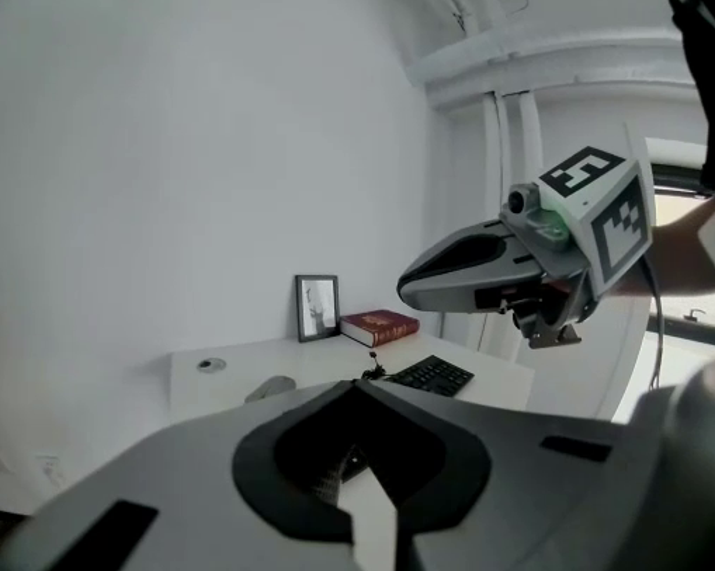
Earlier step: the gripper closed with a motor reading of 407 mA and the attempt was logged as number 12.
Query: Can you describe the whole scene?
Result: A white desk stands against a plain pale wall, with a framed picture, a thick book and a keyboard on it. Grey gripper parts fill the bottom of the view, and another handheld gripper with square black-and-white markers is held up on the right. Bright windows and pale pipes can be seen on the right side of the room.
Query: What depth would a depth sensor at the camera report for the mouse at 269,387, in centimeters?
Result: 36.9 centimetres
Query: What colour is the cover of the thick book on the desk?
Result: The book's cover is dark red.
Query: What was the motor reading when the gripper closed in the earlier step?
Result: 407 mA
